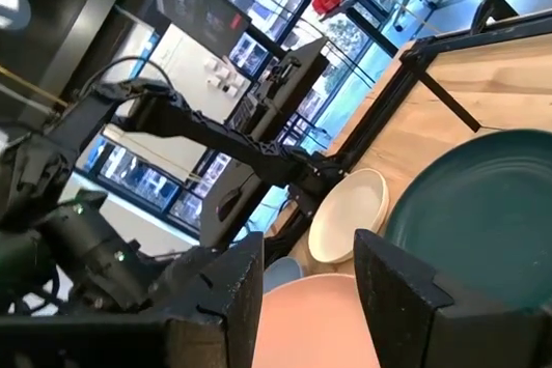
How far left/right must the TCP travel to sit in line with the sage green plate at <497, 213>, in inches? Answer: right by 7.6
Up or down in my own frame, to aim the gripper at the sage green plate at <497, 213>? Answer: down
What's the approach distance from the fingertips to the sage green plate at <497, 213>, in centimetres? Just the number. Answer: 18.7
